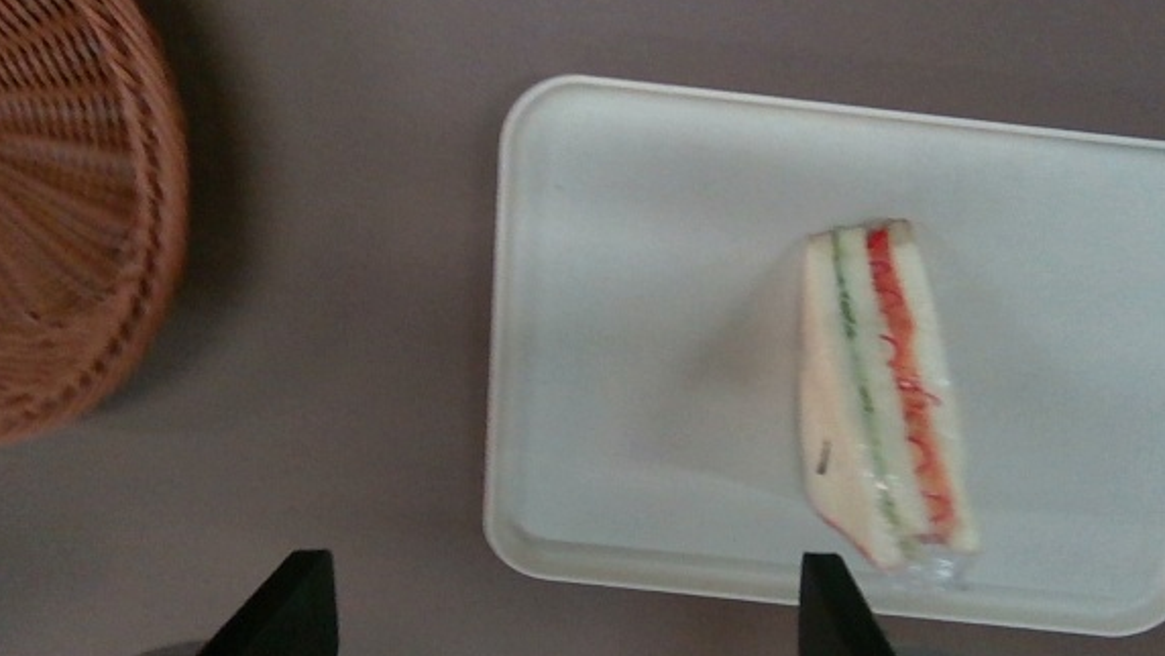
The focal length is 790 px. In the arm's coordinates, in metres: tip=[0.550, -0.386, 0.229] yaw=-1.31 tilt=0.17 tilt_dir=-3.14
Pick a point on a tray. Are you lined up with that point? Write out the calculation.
Tray: pixel (630, 337)
Spot straight below the gripper: (624, 264)
Gap right in the image ≈ 0.002 m
Gap up in the image ≈ -0.038 m
Image right, in the arm's axes = (cos(yaw), sin(yaw)) = (cos(-1.31), sin(-1.31)) = (0.258, -0.966)
Image up, in the arm's axes = (-sin(yaw), cos(yaw)) = (0.966, 0.258)
Move = gap right × image right + gap up × image up = 0.002 × (0.258, -0.966) + (-0.038) × (0.966, 0.258) = (-0.036, -0.012) m
Target = tip + move = (0.550, -0.386) + (-0.036, -0.012) = (0.514, -0.398) m
Distance to move = √((-0.036)² + (-0.012)²) = 0.038 m
Lined up (within 0.02 m)? 0.038 ≥ 0.02, so no
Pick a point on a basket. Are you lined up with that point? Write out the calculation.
Basket: pixel (58, 174)
Spot straight below the gripper: (624, 264)
Gap right in the image ≈ -0.257 m
Gap up in the image ≈ 0.046 m
Image right, in the arm's axes = (cos(yaw), sin(yaw)) = (cos(-1.31), sin(-1.31)) = (0.258, -0.966)
Image up, in the arm's axes = (-sin(yaw), cos(yaw)) = (0.966, 0.258)
Move = gap right × image right + gap up × image up = -0.257 × (0.258, -0.966) + 0.046 × (0.966, 0.258) = (-0.022, 0.260) m
Target = tip + move = (0.550, -0.386) + (-0.022, 0.260) = (0.528, -0.126) m
Distance to move = √((-0.022)² + 0.260²) = 0.261 m
Lined up (within 0.02 m)? 0.261 ≥ 0.02, so no
